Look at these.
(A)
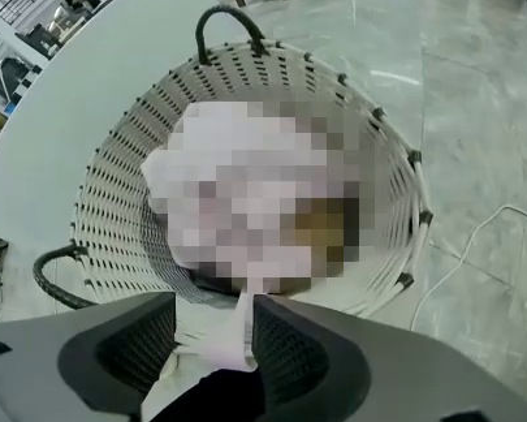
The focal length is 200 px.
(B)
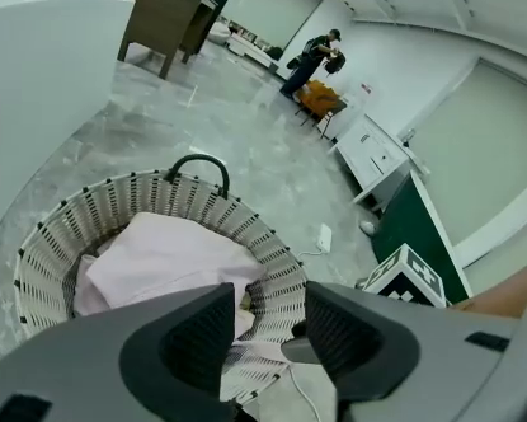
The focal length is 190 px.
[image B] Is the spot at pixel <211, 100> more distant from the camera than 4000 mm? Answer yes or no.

no

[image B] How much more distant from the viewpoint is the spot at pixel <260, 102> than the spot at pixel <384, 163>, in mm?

Looks like 468 mm.

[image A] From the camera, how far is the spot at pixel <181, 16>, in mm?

It's 574 mm away.

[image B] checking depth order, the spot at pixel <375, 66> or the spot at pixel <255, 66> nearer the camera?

Looks like the spot at pixel <375, 66>.

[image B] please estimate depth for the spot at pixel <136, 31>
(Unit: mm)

The depth is 947 mm.

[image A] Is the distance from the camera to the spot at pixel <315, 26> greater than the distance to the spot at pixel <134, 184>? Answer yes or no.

yes

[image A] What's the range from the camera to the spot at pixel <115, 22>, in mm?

Depth: 374 mm.

